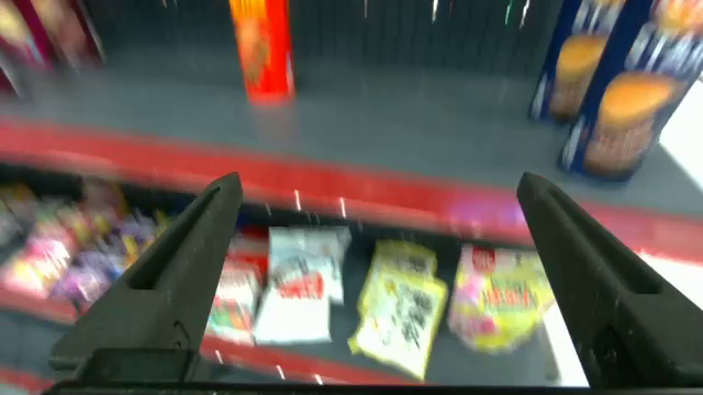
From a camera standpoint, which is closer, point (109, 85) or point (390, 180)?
point (390, 180)

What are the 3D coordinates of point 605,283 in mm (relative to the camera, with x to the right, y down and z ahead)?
(55, 18, 79)

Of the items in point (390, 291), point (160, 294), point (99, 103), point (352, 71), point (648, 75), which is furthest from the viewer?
point (390, 291)

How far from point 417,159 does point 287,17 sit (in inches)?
9.40

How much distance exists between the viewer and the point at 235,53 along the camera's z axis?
63.1 cm

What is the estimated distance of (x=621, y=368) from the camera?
7.5cm

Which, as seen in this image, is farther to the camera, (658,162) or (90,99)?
(90,99)

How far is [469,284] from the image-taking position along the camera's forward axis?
0.590 m

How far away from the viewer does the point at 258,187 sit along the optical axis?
36.8 centimetres

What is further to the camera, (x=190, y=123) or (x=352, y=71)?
(x=352, y=71)

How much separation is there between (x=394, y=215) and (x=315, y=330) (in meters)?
0.399

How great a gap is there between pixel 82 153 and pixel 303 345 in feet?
1.494

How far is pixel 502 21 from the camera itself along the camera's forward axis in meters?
0.514

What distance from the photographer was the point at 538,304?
0.585m

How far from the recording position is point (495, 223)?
0.333 metres

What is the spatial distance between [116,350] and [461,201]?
305mm

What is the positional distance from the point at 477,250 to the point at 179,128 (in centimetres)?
45.0

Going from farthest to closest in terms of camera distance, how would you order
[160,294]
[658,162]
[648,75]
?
[658,162]
[648,75]
[160,294]

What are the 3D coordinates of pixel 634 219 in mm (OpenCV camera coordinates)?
(241, 15, 312)

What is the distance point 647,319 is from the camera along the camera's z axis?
7.0cm

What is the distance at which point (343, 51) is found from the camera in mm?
585

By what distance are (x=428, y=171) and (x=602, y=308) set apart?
0.264 metres

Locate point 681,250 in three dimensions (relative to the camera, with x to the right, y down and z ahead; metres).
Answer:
(0.281, 0.041, 0.313)
